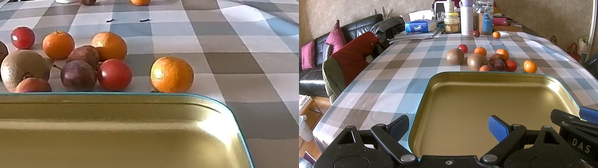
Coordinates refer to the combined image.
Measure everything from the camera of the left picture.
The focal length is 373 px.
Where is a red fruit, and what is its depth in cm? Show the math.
Position in the image: (115, 74)
Edge pixels: (98, 75), (132, 75)
Apparent size = 132 − 98 = 34 px
True size ≈ 3.6 cm
Distance = focal length × true size ÷ apparent size = 373 × 3.6 ÷ 34 = 39.5 cm
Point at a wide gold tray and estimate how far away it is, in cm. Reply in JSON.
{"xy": [245, 159], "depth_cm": 24.8}
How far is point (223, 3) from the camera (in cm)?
66.1
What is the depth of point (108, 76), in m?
0.385
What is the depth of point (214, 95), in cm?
38.7
